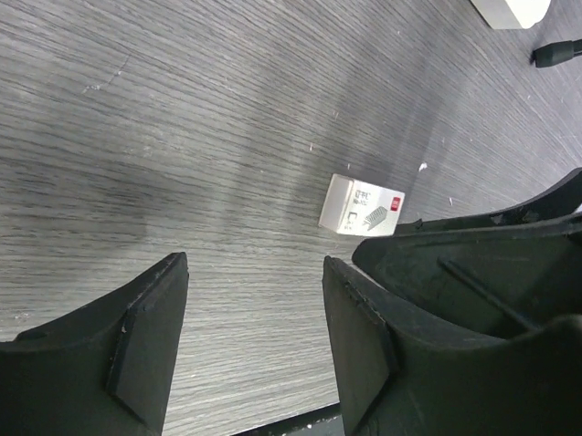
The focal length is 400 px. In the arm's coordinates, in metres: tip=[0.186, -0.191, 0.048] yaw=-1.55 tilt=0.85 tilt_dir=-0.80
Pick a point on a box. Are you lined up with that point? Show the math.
Box: at (361, 208)
Spot straight below the gripper: (199, 237)
Error right in the picture: about 0.093 m
Error up in the picture: about 0.000 m
Picture right, in the arm's axes = (cos(yaw), sin(yaw)) = (cos(-1.55), sin(-1.55)) = (0.021, -1.000)
Picture up, in the arm's axes = (-sin(yaw), cos(yaw)) = (1.000, 0.021)
Move = error right * picture right + error up * picture up = 0.093 * (0.021, -1.000) + 0.000 * (1.000, 0.021) = (0.002, -0.093) m
Target = tip + move = (0.186, -0.191) + (0.002, -0.093) = (0.188, -0.284) m
Distance to move = sqrt(0.002^2 + (-0.093)^2) = 0.093 m
Lined up (within 0.02 m)? 0.093 >= 0.02, so no
